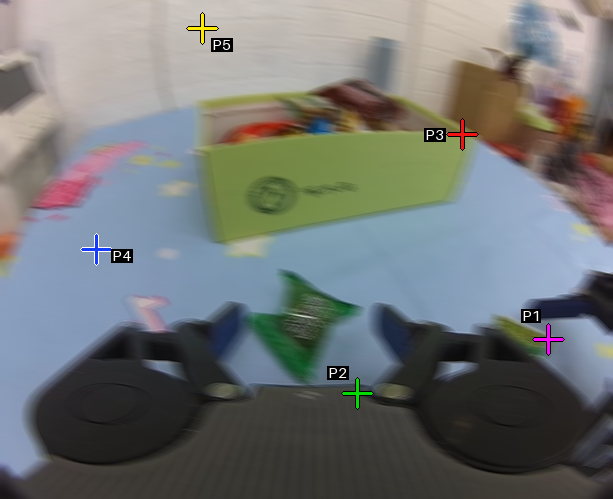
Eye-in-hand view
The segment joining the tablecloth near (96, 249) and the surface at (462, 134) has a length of 40 centimeters.
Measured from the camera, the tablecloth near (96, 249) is 23 centimeters away.
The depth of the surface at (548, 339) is 14 centimeters.
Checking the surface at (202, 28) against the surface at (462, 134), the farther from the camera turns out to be the surface at (202, 28).
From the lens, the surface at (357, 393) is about 6 centimeters away.
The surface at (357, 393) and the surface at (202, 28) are 69 centimeters apart.
